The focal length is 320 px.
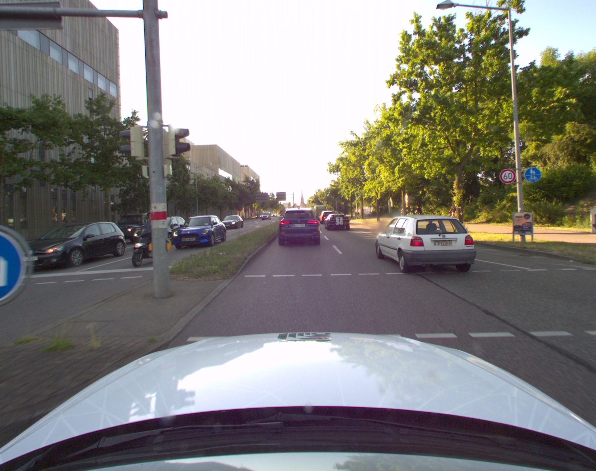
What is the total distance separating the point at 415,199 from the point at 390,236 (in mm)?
35841

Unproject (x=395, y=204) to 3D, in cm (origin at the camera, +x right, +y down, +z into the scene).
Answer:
(1720, -552, 5712)

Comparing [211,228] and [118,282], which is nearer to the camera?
[118,282]

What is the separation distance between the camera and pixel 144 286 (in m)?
6.79

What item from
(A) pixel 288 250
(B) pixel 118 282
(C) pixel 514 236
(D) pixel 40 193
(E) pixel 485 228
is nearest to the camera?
(B) pixel 118 282

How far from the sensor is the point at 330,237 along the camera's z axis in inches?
746

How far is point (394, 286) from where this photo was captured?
6536 mm

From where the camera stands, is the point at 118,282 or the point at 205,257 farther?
the point at 205,257

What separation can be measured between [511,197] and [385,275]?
2206 centimetres

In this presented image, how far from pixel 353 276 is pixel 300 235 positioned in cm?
660

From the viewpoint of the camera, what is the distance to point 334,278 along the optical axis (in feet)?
24.4

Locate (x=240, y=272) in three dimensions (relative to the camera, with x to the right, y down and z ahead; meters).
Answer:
(-1.49, 0.92, 8.37)

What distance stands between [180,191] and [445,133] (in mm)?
33180

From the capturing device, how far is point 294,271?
8.48 meters

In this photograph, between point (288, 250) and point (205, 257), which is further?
point (288, 250)

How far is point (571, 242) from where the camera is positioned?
11672mm

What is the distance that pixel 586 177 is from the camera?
2023 cm

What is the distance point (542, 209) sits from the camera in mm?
19308

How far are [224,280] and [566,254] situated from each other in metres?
9.82

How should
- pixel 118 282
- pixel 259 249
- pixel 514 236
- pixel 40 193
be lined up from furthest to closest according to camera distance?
pixel 40 193
pixel 514 236
pixel 259 249
pixel 118 282

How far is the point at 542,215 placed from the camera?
1973 centimetres

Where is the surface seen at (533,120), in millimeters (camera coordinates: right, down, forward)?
(10222, -4950, 13691)

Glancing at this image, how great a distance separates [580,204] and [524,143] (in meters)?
11.6
